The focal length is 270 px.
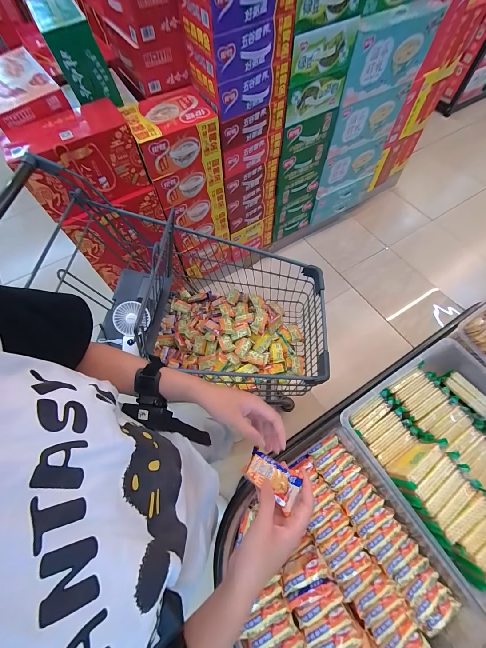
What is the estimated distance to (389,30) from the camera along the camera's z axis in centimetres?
99.2

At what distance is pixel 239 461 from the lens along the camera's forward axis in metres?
1.166

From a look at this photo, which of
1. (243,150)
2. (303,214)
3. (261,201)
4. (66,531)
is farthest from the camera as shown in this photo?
(303,214)

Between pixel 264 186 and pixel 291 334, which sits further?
pixel 264 186

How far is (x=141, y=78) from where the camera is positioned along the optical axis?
0.911 metres

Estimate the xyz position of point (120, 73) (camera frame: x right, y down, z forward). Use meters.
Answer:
(-0.437, -0.896, 0.957)

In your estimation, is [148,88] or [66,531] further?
[148,88]

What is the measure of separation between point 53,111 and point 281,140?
79.2 cm

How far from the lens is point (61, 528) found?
0.175 m

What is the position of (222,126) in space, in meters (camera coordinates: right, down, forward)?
(-0.070, -0.678, 0.922)

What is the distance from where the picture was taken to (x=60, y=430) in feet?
0.669

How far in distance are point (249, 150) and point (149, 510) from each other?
1.166 m

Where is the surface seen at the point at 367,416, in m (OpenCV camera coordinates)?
(0.238, 0.177, 0.513)

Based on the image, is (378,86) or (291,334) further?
(378,86)

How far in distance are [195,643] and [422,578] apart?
1.196 feet

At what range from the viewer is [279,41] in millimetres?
825

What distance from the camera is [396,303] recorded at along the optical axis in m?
1.504

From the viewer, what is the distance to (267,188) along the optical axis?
1.261 meters

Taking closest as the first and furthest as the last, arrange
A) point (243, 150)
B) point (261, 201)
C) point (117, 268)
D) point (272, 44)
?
1. point (272, 44)
2. point (243, 150)
3. point (117, 268)
4. point (261, 201)

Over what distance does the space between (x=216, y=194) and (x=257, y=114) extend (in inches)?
12.36

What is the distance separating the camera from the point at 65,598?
0.528ft

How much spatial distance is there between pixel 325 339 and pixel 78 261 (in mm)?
926

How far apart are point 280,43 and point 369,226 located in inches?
50.56
